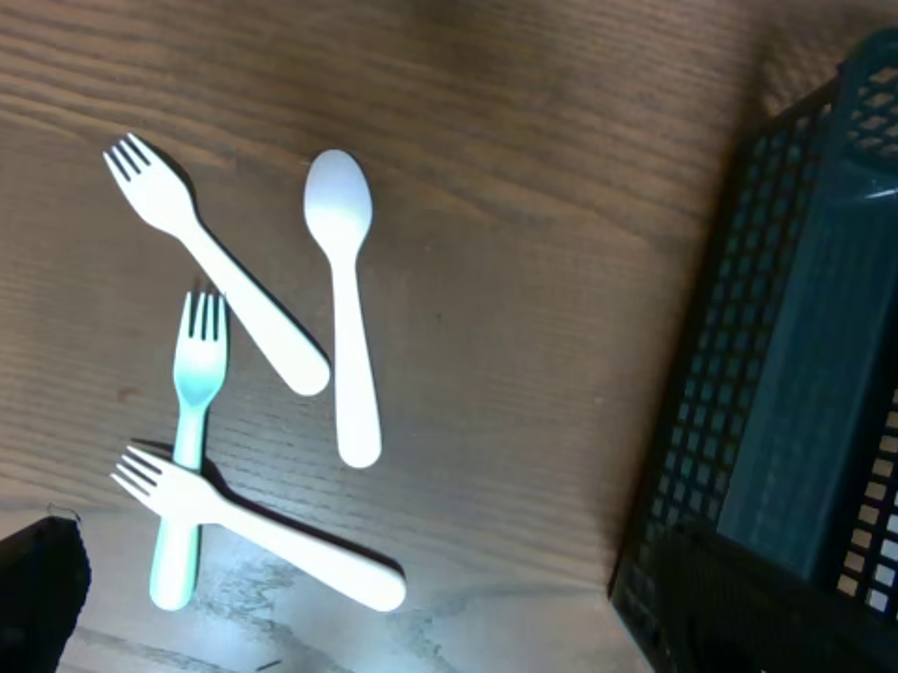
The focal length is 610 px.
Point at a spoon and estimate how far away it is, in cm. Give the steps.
Pixel: (337, 186)
Endpoints: (335, 150), (348, 464)
Size in the image = √((348 - 335)² + (464 - 150)²) = 314 px
True size ≈ 16.0 cm
Distance = focal length × true size / size in the image = 610 × 16.0 / 314 = 31.1 cm
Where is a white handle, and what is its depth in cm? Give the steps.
Pixel: (290, 352)
Endpoints: (192, 229), (321, 389)
Size in the image = √((321 - 192)² + (389 - 229)²) = 206 px
True size ≈ 10.4 cm
Distance = focal length × true size / size in the image = 610 × 10.4 / 206 = 30.8 cm
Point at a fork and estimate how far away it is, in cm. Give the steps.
Pixel: (165, 486)
Endpoints: (116, 465), (401, 601)
Size in the image = √((401 - 116)² + (601 - 465)²) = 316 px
True size ≈ 16.2 cm
Distance = focal length × true size / size in the image = 610 × 16.2 / 316 = 31.3 cm
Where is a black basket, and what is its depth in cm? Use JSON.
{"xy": [801, 458], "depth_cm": 31.9}
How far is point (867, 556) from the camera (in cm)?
29.7
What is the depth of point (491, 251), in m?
0.315
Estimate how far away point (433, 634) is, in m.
0.318
